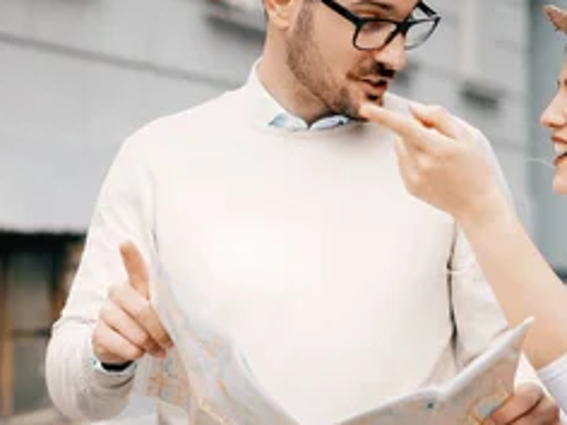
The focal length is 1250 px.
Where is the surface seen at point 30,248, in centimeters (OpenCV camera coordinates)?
(-137, 19, 670)

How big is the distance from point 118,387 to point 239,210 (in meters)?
0.34

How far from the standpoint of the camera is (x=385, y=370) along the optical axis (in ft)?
6.19

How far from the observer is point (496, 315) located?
194 cm

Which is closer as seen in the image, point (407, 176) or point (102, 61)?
point (407, 176)

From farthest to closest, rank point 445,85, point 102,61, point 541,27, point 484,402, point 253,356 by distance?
1. point 541,27
2. point 445,85
3. point 102,61
4. point 253,356
5. point 484,402

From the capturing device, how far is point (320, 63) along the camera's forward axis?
6.77ft

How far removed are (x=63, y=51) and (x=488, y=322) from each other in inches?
196

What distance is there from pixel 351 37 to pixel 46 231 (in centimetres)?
478

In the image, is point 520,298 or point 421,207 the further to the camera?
point 421,207

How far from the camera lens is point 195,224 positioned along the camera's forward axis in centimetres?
199

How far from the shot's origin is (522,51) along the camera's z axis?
1262 cm

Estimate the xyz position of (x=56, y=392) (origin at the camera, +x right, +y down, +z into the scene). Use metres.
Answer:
(-0.36, 0.29, 1.98)

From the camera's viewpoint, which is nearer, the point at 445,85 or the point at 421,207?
the point at 421,207

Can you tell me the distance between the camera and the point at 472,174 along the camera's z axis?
1668 millimetres

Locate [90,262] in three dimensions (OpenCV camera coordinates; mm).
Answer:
(-320, 84, 2054)

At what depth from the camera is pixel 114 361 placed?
70.8 inches

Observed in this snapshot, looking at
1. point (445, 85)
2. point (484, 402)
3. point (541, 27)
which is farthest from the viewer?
point (541, 27)

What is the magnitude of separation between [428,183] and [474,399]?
1.08 ft

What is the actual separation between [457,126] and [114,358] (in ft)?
1.92

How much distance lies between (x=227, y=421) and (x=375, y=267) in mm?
438

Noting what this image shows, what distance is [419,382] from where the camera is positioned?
6.24ft

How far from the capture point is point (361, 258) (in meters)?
1.93
